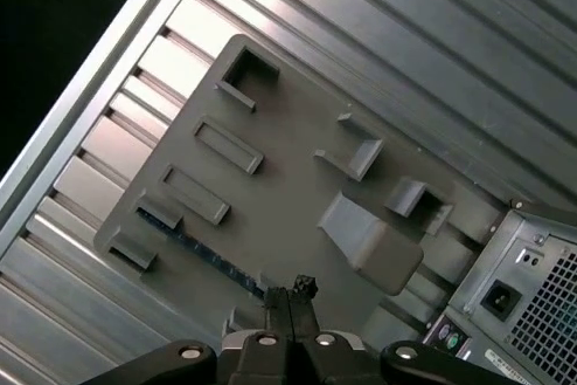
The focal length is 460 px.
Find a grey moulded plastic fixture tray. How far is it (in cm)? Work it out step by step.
Pixel: (271, 176)
Endpoints: (207, 322), (357, 104)
Size in pixels = √((357 - 207)² + (322 - 104)²) = 265 px
Actual size ≈ 21.2 cm
Depth = focal length · actual size / size in pixels = 460 · 21.2 / 265 = 36.8 cm
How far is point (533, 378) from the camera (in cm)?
26.1
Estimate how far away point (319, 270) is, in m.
0.37
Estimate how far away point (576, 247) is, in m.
0.30
